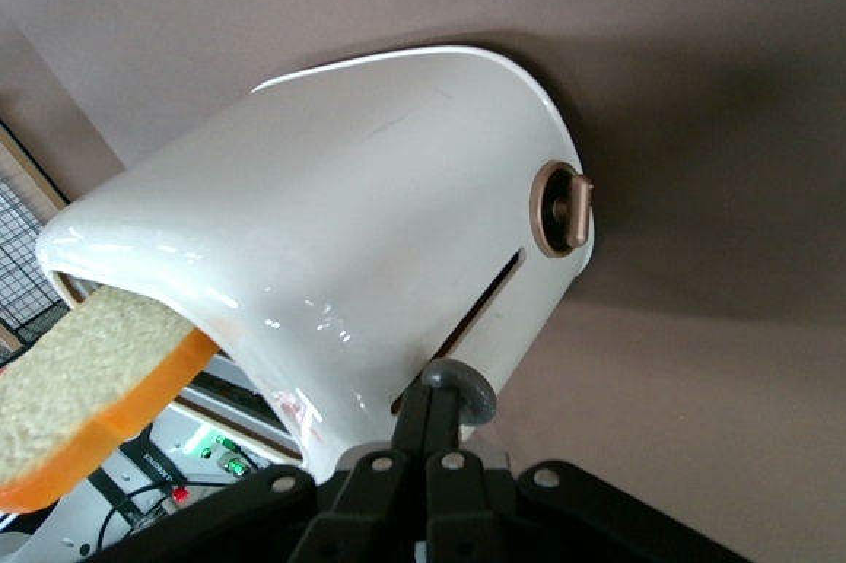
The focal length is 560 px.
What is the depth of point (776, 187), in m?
0.22
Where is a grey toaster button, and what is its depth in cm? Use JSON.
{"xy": [470, 390], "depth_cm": 15.6}
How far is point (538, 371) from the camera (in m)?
0.39
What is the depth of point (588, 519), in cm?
9.1
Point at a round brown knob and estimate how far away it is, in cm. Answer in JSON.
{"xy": [563, 210], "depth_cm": 23.0}
